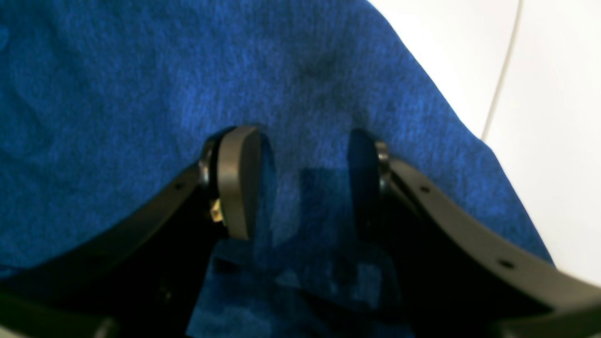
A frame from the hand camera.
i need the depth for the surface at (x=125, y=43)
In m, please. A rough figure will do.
It's roughly 0.12 m from the lens.
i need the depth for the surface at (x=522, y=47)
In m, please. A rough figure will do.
It's roughly 0.10 m from the lens.
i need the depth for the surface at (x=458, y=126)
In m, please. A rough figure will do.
It's roughly 0.10 m from the lens.
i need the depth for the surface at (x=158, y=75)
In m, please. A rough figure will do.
It's roughly 0.12 m from the lens.
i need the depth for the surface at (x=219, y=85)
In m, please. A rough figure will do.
It's roughly 0.11 m from the lens.
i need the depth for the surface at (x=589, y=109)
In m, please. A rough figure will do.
It's roughly 0.10 m from the lens.
